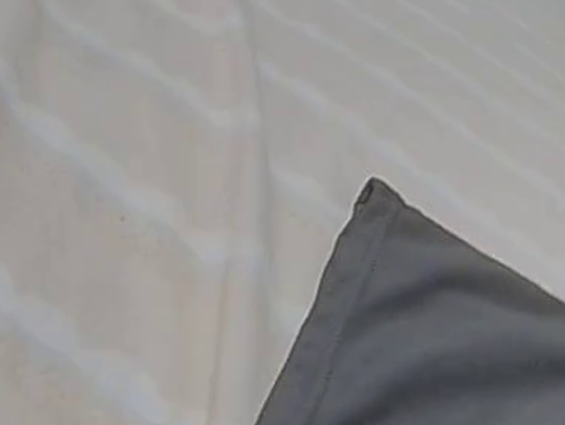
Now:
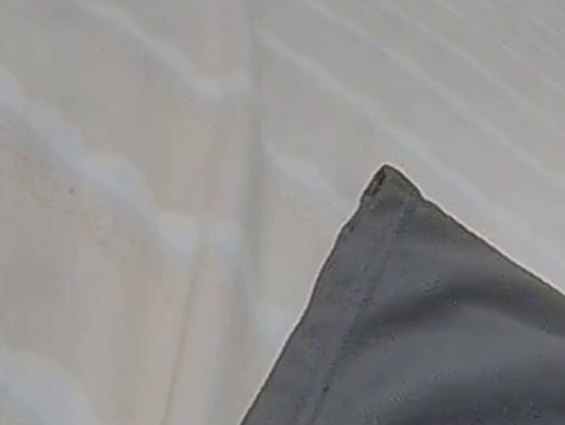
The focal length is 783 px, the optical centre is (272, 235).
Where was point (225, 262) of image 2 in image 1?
[249, 270]
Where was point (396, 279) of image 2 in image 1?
[385, 274]
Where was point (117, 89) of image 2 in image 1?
[148, 129]
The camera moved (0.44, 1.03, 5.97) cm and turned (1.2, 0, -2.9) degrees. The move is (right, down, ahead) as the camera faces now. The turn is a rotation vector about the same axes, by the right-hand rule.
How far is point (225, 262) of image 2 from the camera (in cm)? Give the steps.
Same point in image 1: (249, 270)
Lens distortion: small
Without the rotation = (249, 270) rotated by (-1.2, 0, 2.9) degrees = (247, 285)
Disparity in y = 285 − 262 = 23 px
Pixels from centre = 285 − 235 = 50 px
Depth = (focal length × move down − pixels from centre × move ahead) / disparity = (783 × 1.03 − 50 × 5.97) / 23 = (806.49 − 298.5) / 23 = 507.99 / 23 = 22.1 cm
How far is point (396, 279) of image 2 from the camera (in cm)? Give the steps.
Same point in image 1: (385, 274)
Lens distortion: small
Without the rotation = (385, 274) rotated by (-1.2, 0, 2.9) degrees = (383, 296)
Disparity in y = 296 − 279 = 17 px
Pixels from centre = 296 − 235 = 61 px
Depth = (focal length × move down − pixels from centre × move ahead) / disparity = (783 × 1.03 − 61 × 5.97) / 17 = (806.49 − 364.17) / 17 = 442.32 / 17 = 26.0 cm
